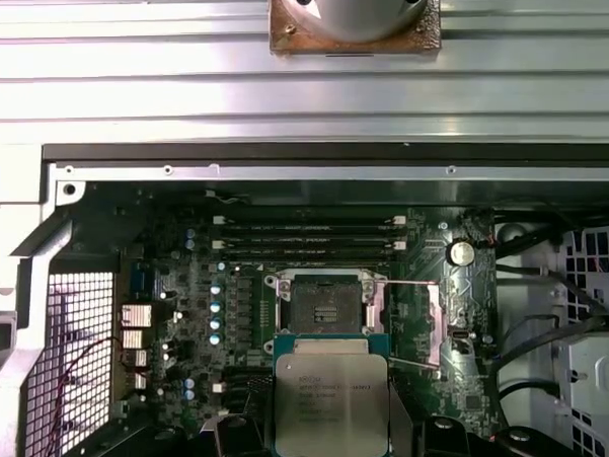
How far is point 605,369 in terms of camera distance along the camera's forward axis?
9.76 inches

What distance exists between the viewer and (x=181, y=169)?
197mm

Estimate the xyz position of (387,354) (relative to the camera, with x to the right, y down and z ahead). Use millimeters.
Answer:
(32, 49, 155)

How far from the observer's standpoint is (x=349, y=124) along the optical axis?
0.364 metres

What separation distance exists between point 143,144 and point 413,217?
8.91 inches

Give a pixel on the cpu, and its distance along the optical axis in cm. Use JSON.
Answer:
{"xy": [331, 406], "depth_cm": 15.0}

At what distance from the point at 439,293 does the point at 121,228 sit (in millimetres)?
251

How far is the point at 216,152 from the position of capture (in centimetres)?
19.7

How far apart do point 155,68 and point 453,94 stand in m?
0.274

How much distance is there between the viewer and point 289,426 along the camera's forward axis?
14.9 centimetres

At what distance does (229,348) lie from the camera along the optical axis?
1.102ft

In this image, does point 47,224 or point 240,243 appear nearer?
point 47,224

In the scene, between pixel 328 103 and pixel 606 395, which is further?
pixel 328 103

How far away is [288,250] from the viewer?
0.341 metres

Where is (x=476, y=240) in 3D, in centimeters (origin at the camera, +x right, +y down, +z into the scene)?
(14.6, 1.0, 33.8)

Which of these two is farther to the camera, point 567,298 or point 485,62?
point 485,62

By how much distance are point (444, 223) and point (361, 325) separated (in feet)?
0.365

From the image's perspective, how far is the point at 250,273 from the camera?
1.119 ft
